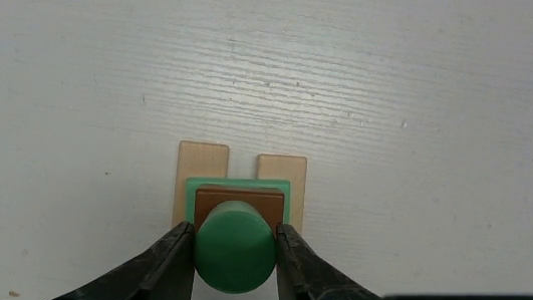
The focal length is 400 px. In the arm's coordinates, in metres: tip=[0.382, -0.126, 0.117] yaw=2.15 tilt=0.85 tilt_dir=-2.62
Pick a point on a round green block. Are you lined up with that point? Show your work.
Round green block: pixel (235, 240)
Where the gripper would land if lowered vertically: (235, 232)
Error right in the image ≈ 0.000 m
Error up in the image ≈ 0.000 m
Image right, in the arm's axes = (cos(yaw), sin(yaw)) = (cos(2.15), sin(2.15)) = (-0.547, 0.837)
Image up, in the arm's axes = (-sin(yaw), cos(yaw)) = (-0.837, -0.547)
Move = error right × image right + error up × image up = 0.000 × (-0.547, 0.837) + 0.000 × (-0.837, -0.547) = (0.000, 0.000) m
New position = tip + move = (0.382, -0.126) + (0.000, 0.000) = (0.382, -0.126) m
Distance to move = √(0.000² + 0.000²) = 0.000 m
Lined up (within 0.02 m)? 0.000 < 0.02, so yes
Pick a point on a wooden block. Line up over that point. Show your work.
Wooden block: pixel (200, 159)
Where the gripper would land if lowered vertically: (235, 232)
Error right in the image ≈ -0.019 m
Error up in the image ≈ 0.031 m
Image right, in the arm's axes = (cos(yaw), sin(yaw)) = (cos(2.15), sin(2.15)) = (-0.547, 0.837)
Image up, in the arm's axes = (-sin(yaw), cos(yaw)) = (-0.837, -0.547)
Move = error right × image right + error up × image up = -0.019 × (-0.547, 0.837) + 0.031 × (-0.837, -0.547) = (-0.016, -0.033) m
New position = tip + move = (0.382, -0.126) + (-0.016, -0.033) = (0.366, -0.159) m
Distance to move = √((-0.016)² + (-0.033)²) = 0.037 m
Already lined up (within 0.02 m)? 0.037 ≥ 0.02, so no
